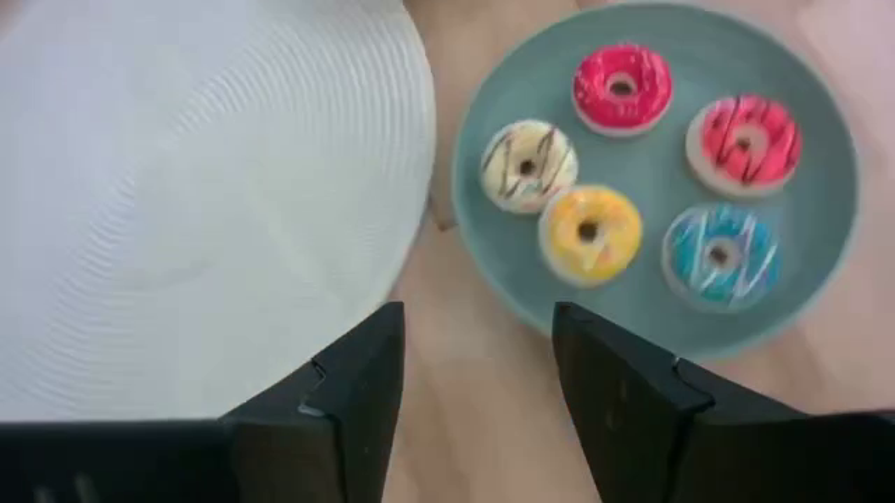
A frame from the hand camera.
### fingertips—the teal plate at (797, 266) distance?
176 millimeters

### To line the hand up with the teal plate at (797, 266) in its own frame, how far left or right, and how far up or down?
right 149 millimeters, then down 22 millimeters

